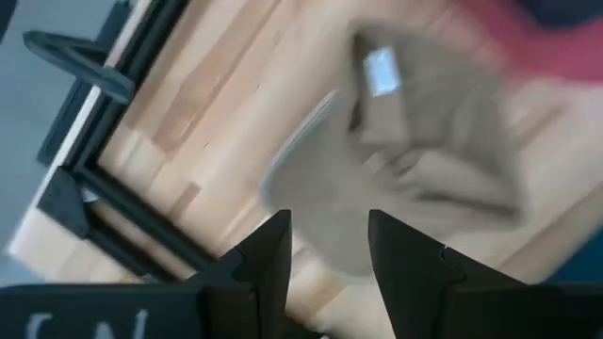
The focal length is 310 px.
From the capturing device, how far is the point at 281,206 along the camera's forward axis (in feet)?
0.950

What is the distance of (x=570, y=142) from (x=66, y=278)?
559mm

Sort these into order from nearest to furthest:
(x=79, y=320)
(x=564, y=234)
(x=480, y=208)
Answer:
(x=79, y=320) < (x=480, y=208) < (x=564, y=234)

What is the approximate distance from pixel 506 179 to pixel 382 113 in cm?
12.3

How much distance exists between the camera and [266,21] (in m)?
0.271

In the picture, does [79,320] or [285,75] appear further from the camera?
[285,75]

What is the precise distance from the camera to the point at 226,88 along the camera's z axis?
11.46 inches

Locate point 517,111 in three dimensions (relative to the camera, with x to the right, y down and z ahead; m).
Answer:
(0.187, -0.053, 0.265)

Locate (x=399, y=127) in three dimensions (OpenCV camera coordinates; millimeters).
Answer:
(76, -36, 243)

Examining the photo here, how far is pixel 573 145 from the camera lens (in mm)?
267

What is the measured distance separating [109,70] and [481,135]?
0.339m

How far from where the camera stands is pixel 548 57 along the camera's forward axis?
250 millimetres

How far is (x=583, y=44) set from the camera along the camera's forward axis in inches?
9.65

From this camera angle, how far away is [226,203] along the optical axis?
1.062 ft

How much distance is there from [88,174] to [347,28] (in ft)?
0.981

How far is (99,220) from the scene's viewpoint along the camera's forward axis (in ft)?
1.094

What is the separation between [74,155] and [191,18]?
0.616 ft

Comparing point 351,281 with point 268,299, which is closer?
point 268,299

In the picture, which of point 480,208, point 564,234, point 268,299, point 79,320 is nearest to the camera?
point 79,320

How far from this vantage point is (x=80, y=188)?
322mm

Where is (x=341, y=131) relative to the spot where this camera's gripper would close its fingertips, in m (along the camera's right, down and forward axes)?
(0.021, -0.054, 0.148)

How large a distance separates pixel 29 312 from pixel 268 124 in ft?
0.881

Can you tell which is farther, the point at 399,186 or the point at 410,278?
the point at 399,186

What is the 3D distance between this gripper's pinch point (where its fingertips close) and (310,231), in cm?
21.5

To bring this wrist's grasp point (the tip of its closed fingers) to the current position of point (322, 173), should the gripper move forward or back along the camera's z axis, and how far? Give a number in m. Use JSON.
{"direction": "forward", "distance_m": 0.172}

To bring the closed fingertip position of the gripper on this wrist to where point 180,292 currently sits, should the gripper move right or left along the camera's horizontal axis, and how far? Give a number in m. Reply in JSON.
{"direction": "left", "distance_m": 0.024}

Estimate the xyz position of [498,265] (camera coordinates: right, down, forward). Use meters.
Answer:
(0.197, 0.094, 0.305)
